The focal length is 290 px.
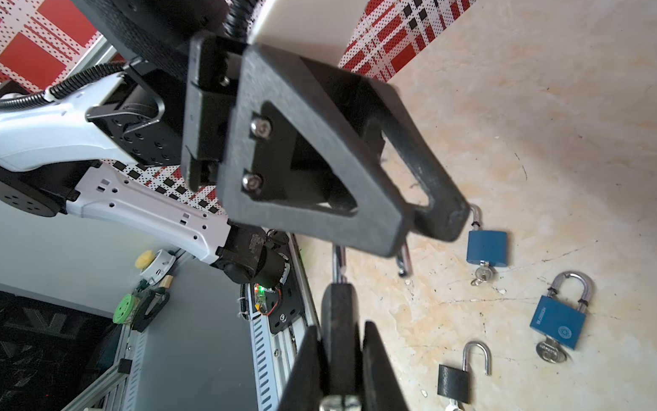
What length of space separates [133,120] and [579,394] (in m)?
0.435

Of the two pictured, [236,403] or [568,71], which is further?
[236,403]

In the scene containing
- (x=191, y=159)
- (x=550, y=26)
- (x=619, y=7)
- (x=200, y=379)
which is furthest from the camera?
(x=200, y=379)

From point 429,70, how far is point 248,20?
576mm

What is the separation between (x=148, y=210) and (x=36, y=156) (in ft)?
0.447

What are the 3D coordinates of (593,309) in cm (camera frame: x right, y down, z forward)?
(26.5, 9.6, 28.6)

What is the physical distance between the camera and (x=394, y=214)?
0.264ft

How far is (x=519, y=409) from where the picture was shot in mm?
288

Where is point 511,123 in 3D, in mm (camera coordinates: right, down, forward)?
(285, -121, 428)

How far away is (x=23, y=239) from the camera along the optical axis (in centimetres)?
72.6

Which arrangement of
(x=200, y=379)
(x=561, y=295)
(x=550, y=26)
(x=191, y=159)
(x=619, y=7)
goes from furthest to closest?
(x=200, y=379)
(x=550, y=26)
(x=619, y=7)
(x=561, y=295)
(x=191, y=159)

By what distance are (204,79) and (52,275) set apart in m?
1.017

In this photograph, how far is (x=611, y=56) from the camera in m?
0.382

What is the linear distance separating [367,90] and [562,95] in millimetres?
439

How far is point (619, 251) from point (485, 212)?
136mm

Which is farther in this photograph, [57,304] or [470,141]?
[57,304]

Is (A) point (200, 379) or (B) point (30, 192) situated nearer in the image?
(B) point (30, 192)

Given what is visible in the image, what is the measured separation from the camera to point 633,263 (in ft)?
0.925

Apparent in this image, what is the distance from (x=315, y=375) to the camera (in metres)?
0.074

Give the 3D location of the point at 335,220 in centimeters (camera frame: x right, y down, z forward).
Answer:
(0.3, 0.4, 9.5)

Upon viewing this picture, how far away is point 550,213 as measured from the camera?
1.126 ft

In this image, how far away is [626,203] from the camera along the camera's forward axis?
0.305 m

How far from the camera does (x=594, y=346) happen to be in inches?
10.82
